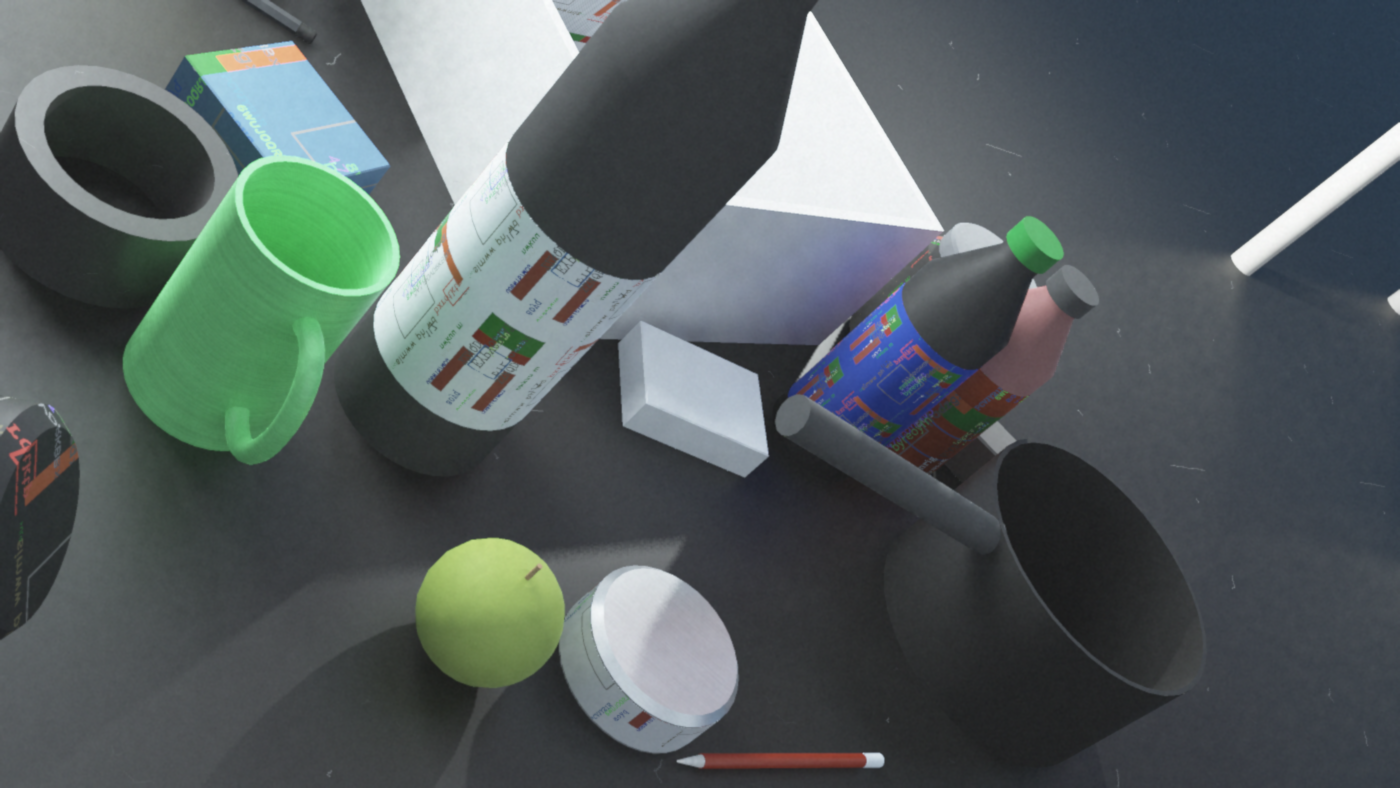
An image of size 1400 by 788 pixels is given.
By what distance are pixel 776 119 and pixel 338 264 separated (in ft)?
0.66

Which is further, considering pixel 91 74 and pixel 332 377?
pixel 332 377

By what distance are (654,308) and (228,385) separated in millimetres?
302

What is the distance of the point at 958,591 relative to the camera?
0.89 m

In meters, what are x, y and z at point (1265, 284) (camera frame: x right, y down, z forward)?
(0.595, -0.115, 1.682)

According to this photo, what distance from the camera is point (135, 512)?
2.129 ft

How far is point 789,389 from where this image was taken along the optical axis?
0.97 m

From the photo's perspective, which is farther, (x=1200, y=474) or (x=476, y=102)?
(x=1200, y=474)

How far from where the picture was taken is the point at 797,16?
620 mm

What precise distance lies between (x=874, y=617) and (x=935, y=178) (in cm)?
51.9

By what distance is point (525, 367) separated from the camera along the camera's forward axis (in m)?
0.71

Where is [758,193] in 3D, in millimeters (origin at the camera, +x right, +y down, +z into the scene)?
(40, -135, 1081)

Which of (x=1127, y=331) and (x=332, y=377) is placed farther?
(x=1127, y=331)

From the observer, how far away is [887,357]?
908 mm

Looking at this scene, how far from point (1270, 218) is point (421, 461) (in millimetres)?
1350

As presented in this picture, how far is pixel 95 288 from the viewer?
0.69 metres

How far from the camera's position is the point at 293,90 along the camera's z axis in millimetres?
825
